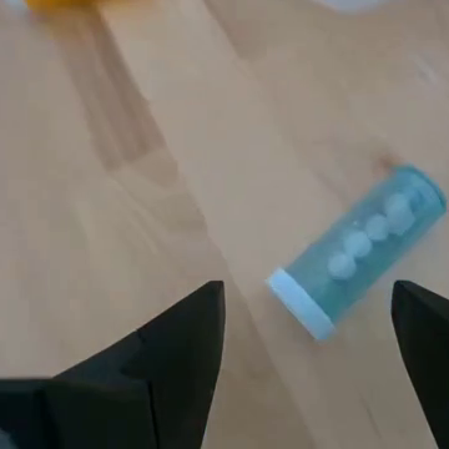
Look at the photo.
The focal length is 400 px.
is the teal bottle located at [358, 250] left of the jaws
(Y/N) N
